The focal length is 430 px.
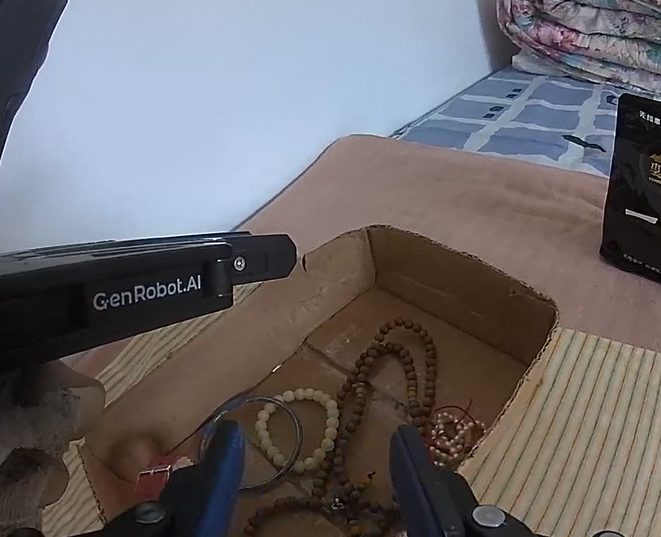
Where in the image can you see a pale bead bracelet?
(299, 428)

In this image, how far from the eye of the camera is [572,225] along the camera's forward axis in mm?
391

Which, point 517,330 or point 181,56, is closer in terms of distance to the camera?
point 517,330

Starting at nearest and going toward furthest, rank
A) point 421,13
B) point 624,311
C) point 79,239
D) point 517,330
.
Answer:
point 517,330
point 624,311
point 79,239
point 421,13

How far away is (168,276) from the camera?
9.4 centimetres

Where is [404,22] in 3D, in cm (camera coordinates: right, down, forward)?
(13.6, -44.9, 68.8)

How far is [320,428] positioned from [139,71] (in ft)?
1.235

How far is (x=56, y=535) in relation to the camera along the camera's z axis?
22.4 centimetres

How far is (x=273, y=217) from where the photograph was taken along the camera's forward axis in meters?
0.508

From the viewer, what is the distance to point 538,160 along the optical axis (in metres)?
0.528

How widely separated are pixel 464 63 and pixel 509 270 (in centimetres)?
73.6

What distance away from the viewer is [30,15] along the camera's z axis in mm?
73

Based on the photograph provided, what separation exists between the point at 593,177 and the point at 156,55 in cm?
51.2

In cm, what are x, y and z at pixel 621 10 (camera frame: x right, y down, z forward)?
(67.0, -61.8, 69.7)

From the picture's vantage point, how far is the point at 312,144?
1.957ft

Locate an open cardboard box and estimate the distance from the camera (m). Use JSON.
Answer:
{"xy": [532, 315], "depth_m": 0.244}

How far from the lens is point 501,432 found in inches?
8.51

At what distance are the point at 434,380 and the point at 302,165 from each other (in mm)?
404

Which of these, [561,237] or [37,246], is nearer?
[37,246]
